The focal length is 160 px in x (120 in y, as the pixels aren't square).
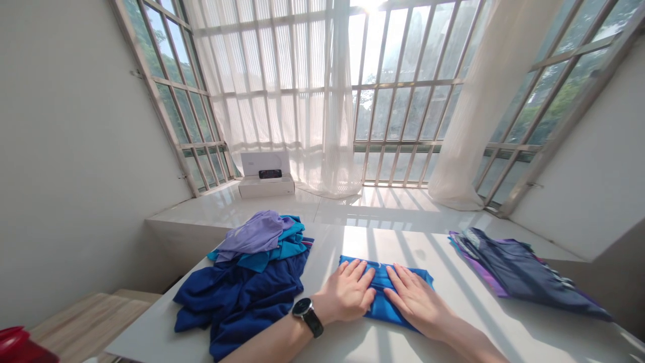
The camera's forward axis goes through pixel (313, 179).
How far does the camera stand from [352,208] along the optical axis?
1.373 meters

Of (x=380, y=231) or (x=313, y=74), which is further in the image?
(x=313, y=74)

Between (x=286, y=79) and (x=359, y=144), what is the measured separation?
0.693 meters

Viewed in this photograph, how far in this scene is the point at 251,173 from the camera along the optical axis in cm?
117.4

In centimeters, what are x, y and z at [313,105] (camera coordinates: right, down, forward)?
(-0.2, -62.4, 98.6)

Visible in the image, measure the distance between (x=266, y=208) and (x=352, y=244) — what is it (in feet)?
4.229

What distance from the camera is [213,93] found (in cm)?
101.2

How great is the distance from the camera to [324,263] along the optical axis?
435 millimetres

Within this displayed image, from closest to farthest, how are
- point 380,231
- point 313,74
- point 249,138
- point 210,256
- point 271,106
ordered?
point 210,256 → point 380,231 → point 313,74 → point 271,106 → point 249,138

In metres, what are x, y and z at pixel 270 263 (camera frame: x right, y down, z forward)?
(-0.109, 0.274, 0.392)

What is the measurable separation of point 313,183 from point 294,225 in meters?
0.682

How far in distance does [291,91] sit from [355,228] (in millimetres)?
1089

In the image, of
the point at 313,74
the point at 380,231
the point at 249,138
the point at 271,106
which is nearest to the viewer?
the point at 380,231

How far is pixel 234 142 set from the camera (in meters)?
1.206

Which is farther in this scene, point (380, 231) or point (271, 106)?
point (271, 106)

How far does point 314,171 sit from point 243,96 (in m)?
0.800

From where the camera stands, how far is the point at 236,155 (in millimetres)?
1249

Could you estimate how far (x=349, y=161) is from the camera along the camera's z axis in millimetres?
1072

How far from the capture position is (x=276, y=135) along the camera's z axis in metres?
1.121

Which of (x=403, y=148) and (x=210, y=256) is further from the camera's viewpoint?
(x=403, y=148)

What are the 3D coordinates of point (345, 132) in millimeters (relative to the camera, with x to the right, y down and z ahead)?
(201, -410, 998)

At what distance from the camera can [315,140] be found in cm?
106.0

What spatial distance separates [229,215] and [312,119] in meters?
1.364
